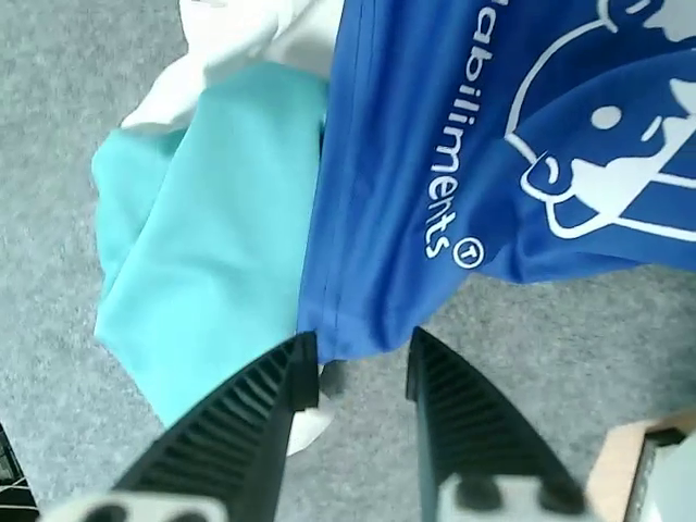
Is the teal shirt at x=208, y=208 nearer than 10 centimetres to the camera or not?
No.
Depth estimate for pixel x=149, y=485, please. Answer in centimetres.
8.0 centimetres.
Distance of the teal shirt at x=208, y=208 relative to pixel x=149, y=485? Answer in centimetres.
14.4 centimetres.
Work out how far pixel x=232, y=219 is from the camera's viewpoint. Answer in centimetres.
21.1 centimetres.
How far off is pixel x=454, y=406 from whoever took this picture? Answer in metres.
0.100 metres.
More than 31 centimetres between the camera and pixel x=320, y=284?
No.
